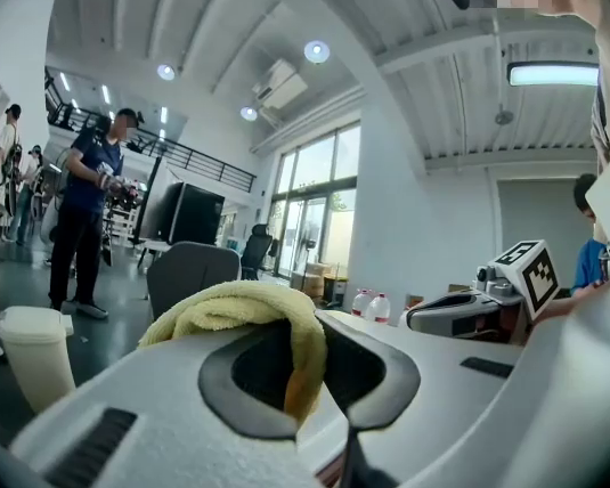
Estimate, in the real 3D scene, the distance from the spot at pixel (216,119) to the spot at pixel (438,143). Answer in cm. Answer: Approximately 601.7 centimetres.
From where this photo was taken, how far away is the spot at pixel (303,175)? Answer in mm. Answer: Approximately 4796 millimetres.
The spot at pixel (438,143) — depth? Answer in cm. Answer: Approximately 188.7 centimetres.
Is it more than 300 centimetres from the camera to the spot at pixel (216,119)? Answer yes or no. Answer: Yes.
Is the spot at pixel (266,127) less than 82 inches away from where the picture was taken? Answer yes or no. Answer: No.
